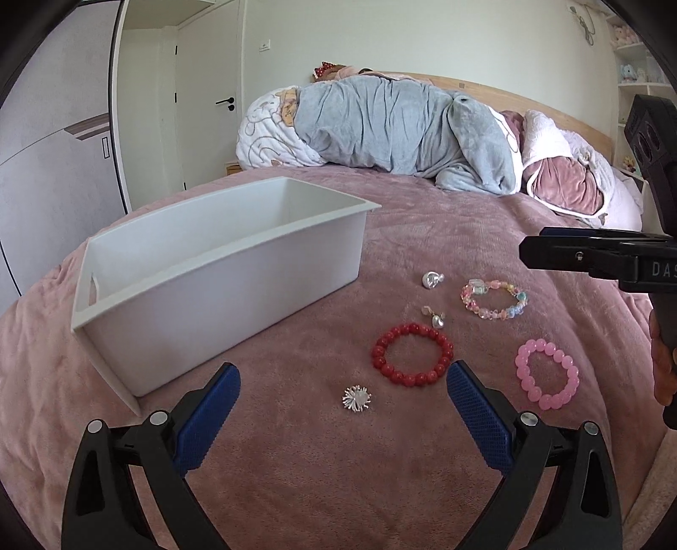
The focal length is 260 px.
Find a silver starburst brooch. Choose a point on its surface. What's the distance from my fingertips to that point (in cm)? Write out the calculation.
Where the fingertips would meet: pixel (340, 359), depth ≈ 13.1 cm
Silver starburst brooch: pixel (356, 398), depth ≈ 16.8 cm
Forward = object depth − fingertip depth = 16.8 − 13.1 = 3.7 cm
Right of the fingertips ≈ 1.1 cm
Down from the fingertips ≈ 3.8 cm
Distance = √(forward² + right² + down²) = √(3.7² + 1.1² + 3.8²) = 5.4 cm
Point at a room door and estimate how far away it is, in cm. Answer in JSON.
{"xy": [207, 114], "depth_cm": 156.4}
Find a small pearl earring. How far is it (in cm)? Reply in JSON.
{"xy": [436, 317], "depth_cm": 23.4}
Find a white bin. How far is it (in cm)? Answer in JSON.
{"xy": [220, 271], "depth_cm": 16.8}
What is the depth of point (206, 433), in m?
0.07
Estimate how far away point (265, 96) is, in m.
0.85
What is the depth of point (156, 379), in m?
0.16
